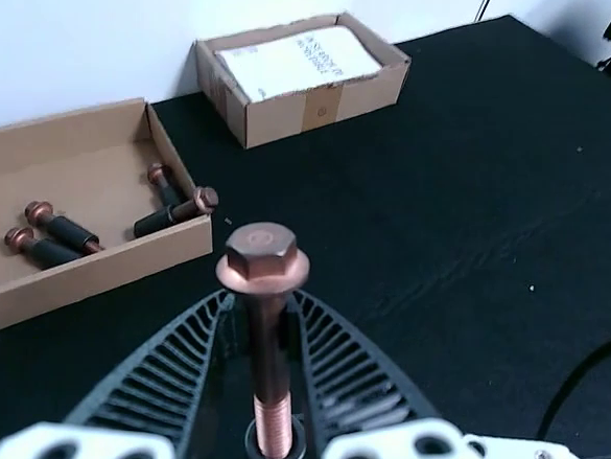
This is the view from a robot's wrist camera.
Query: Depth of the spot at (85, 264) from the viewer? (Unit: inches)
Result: Estimated at 11.7 inches.
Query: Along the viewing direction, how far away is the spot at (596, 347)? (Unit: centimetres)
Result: Roughly 32.8 centimetres from the viewpoint.
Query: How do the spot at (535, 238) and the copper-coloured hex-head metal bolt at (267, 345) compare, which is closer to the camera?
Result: The copper-coloured hex-head metal bolt at (267, 345), I think.
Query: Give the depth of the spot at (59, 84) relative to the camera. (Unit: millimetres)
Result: Approximately 408 millimetres.
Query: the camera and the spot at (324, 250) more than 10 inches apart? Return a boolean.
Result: true
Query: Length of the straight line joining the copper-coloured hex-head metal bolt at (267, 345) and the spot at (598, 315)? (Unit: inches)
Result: It comes to 12.3 inches.
